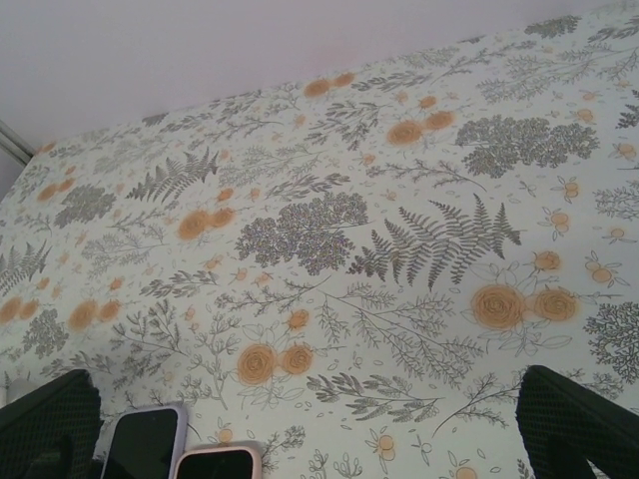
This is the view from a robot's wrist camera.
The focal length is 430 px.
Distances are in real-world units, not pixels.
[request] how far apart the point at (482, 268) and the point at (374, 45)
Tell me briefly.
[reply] 37.0 cm
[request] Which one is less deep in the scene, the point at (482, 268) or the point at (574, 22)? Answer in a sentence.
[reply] The point at (482, 268) is in front.
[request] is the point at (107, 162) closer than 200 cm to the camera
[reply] yes
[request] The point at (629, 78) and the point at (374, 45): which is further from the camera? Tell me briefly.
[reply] The point at (374, 45), by depth.
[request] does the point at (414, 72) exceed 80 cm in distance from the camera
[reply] no
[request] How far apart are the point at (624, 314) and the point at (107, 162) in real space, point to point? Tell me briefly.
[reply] Roughly 72.2 cm.
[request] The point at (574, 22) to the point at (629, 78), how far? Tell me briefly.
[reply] ~12.1 cm
